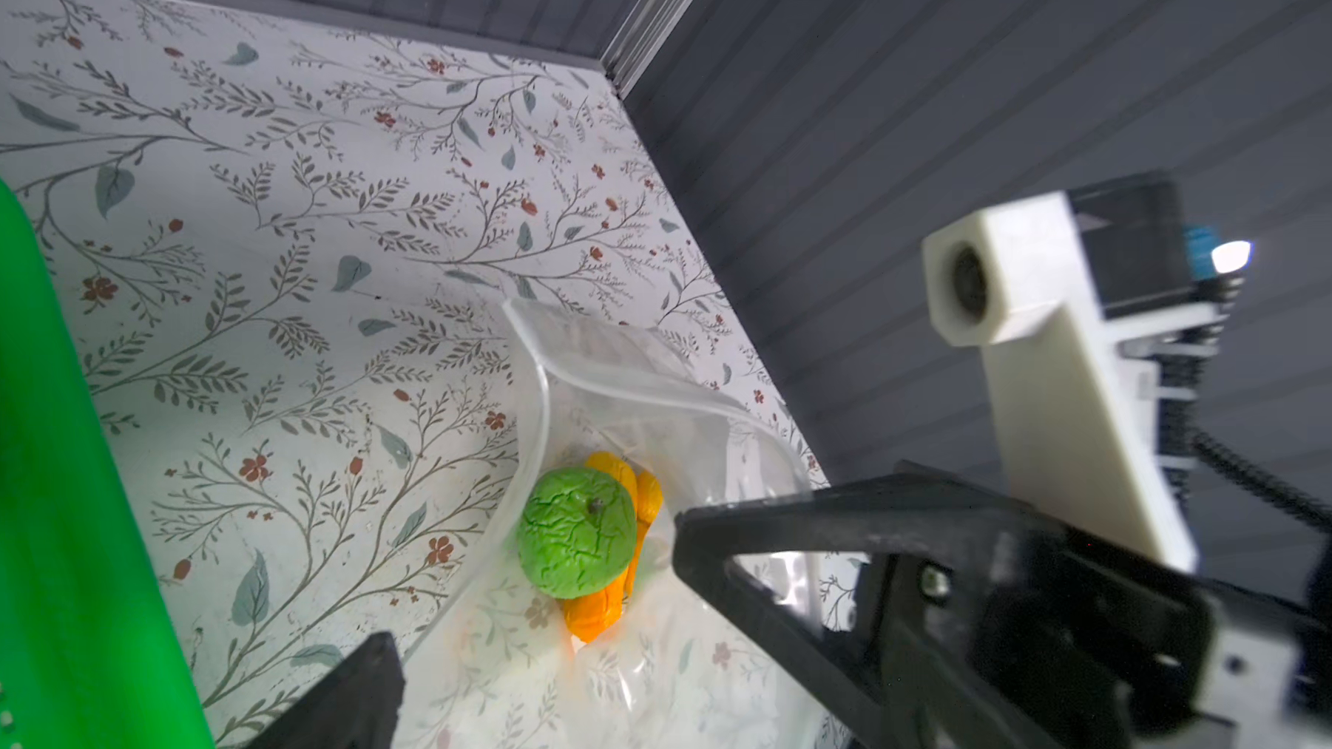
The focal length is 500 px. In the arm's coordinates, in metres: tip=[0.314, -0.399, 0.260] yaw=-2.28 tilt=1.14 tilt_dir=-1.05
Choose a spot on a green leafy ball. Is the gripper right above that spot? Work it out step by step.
Green leafy ball: pixel (577, 534)
Spot straight below the gripper: (366, 693)
Gap right in the picture ≈ 0.072 m
Gap up in the picture ≈ 0.070 m
Picture right, in the arm's axes = (cos(yaw), sin(yaw)) = (cos(-2.28), sin(-2.28)) = (-0.651, -0.759)
Picture up, in the arm's axes = (-sin(yaw), cos(yaw)) = (0.759, -0.651)
Move = gap right · picture right + gap up · picture up = 0.072 · (-0.651, -0.759) + 0.070 · (0.759, -0.651) = (0.006, -0.100) m
New position = tip + move = (0.314, -0.399) + (0.006, -0.100) = (0.320, -0.499) m
Distance to move = √(0.006² + (-0.100)²) = 0.100 m
Lined up (within 0.02 m)? 0.100 ≥ 0.02, so no
